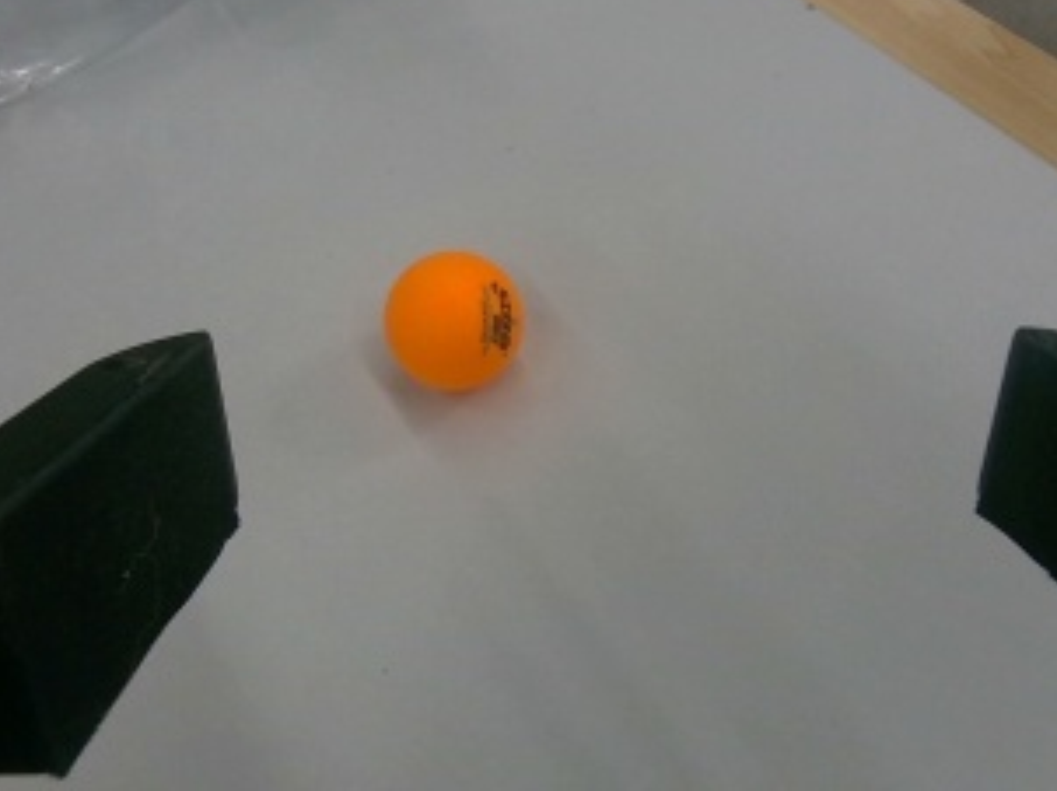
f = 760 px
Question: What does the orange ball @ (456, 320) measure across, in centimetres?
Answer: 3.8 cm

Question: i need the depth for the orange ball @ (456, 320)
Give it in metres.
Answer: 0.205 m

